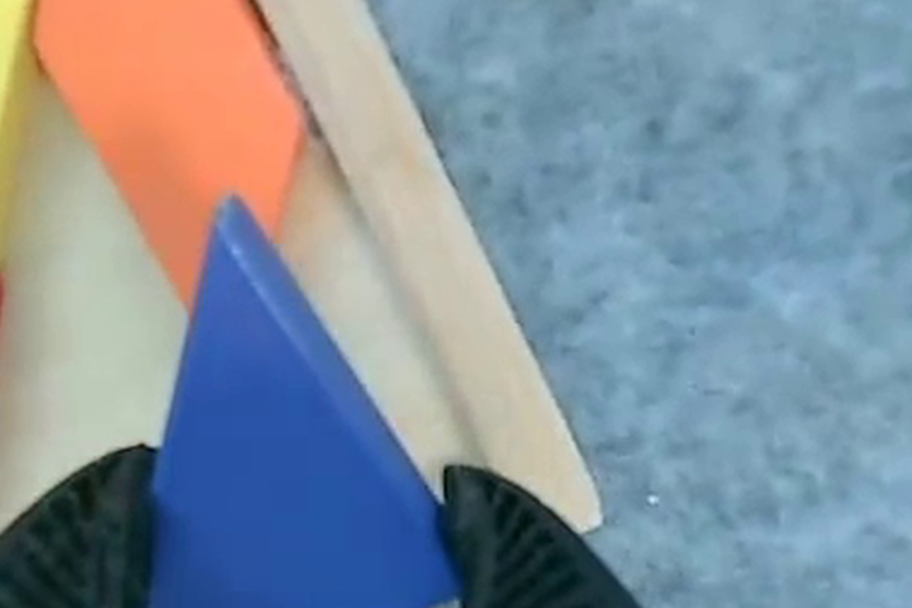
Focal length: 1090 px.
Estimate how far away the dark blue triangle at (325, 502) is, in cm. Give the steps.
Real span ≈ 3.1 cm
Opposite edges: (158, 464), (440, 528)
Apparent span = √((440 - 158)² + (528 - 464)²) = 289 px
Distance from the camera = focal length · real span / apparent span = 1090 · 3.1 / 289 = 11.7 cm
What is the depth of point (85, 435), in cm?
15.4
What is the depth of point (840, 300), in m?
0.128
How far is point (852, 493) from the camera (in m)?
0.134
